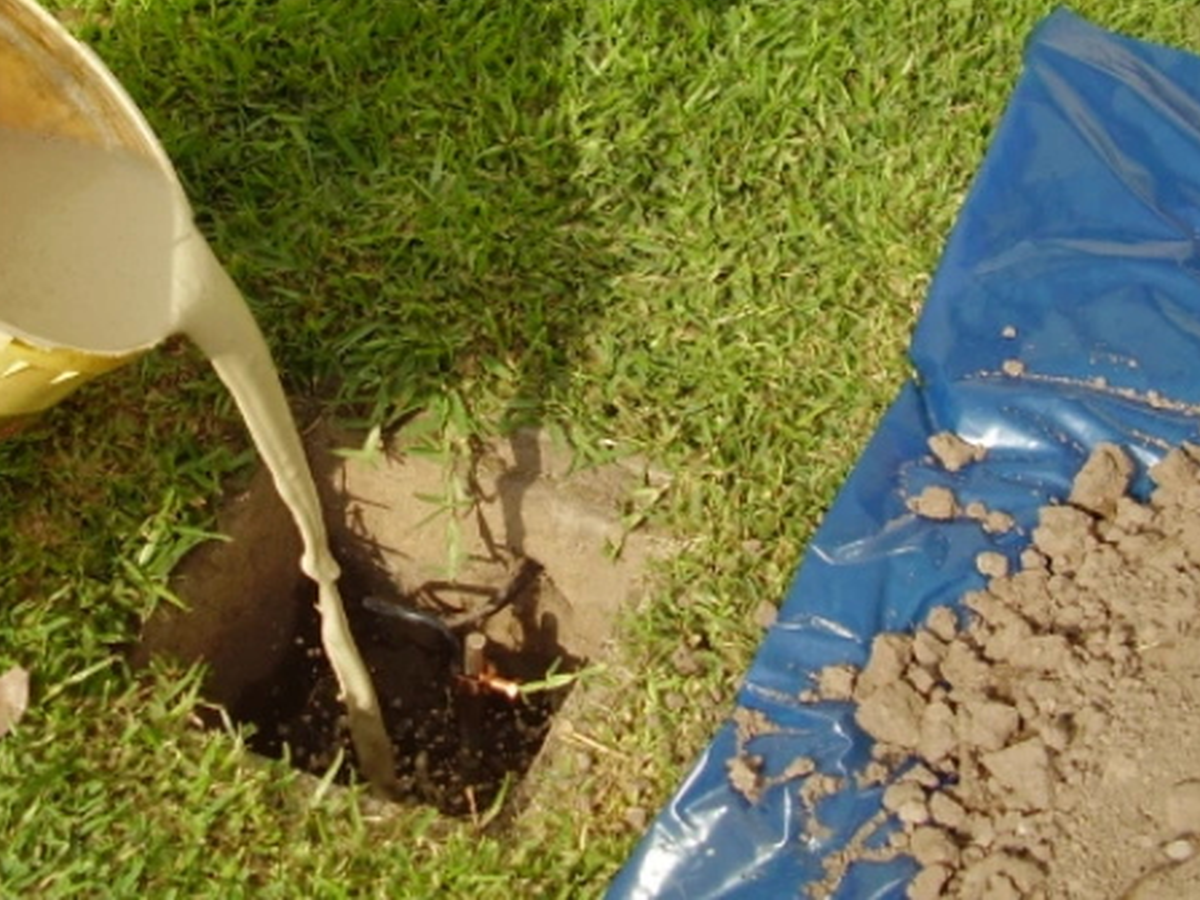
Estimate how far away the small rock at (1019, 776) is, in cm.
227.9
